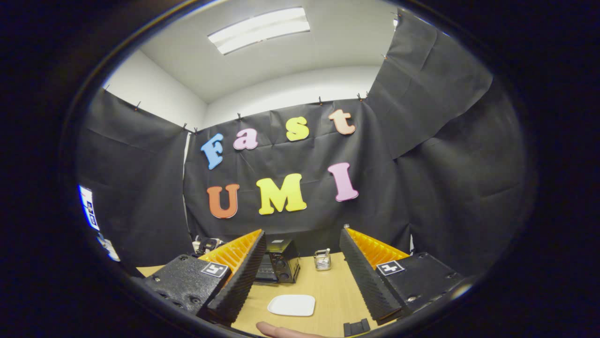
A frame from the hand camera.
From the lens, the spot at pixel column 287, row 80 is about seven feet away.
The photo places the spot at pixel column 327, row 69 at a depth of seven feet.
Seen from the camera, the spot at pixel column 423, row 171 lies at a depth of two feet.
